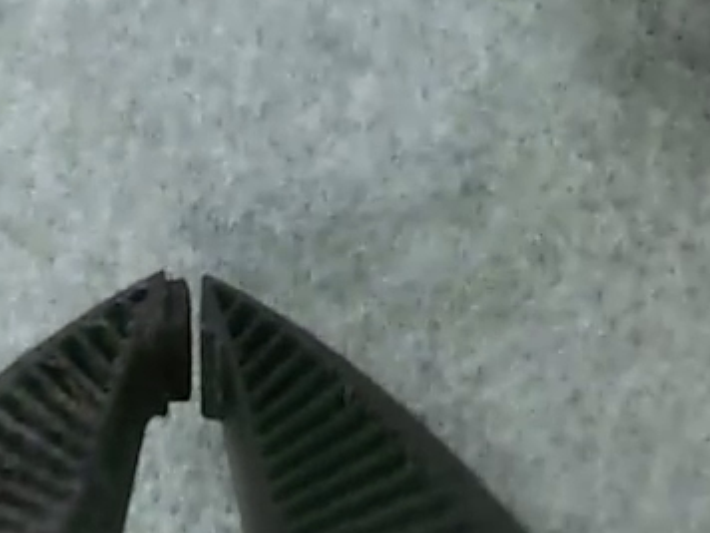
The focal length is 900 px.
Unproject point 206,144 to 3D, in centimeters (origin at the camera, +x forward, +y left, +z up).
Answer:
(13.5, 2.2, 1.8)

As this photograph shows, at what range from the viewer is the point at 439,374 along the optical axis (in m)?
0.141

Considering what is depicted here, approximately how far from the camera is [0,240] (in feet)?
0.428

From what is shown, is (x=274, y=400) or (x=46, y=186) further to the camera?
(x=46, y=186)

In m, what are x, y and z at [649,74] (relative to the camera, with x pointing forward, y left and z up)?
(0.144, -0.045, 0.030)

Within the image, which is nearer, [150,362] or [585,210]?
[150,362]

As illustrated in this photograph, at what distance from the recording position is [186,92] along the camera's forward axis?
0.134m

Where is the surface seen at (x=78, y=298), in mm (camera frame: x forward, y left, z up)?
(132, 41, -5)

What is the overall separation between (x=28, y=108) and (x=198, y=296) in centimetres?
3.8

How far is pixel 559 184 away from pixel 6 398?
3.40 inches

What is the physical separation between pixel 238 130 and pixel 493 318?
48mm

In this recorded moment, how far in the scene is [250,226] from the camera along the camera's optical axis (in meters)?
0.136

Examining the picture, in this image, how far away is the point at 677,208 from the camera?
14.5 centimetres

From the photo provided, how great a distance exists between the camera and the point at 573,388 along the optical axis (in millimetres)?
144

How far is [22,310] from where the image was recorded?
0.131m

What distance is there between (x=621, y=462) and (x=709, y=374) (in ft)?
0.062

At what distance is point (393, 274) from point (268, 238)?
0.020 m

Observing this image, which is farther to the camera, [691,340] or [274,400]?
[691,340]

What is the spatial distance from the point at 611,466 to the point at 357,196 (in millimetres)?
55

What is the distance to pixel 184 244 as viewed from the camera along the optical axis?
0.135 metres

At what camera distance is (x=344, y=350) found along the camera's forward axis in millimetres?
138
